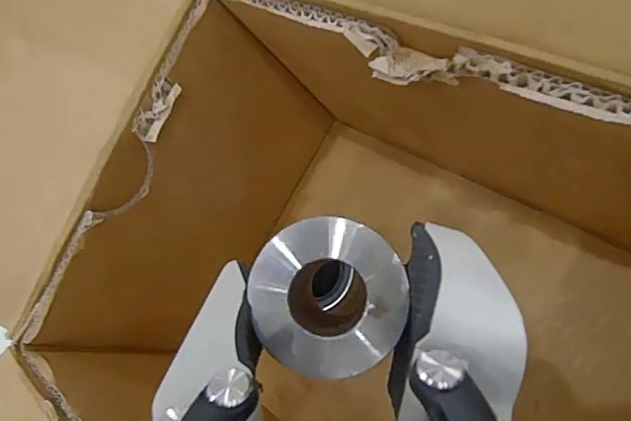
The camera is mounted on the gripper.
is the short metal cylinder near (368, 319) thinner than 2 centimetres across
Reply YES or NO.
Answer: NO
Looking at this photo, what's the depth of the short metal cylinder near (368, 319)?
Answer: 101 millimetres
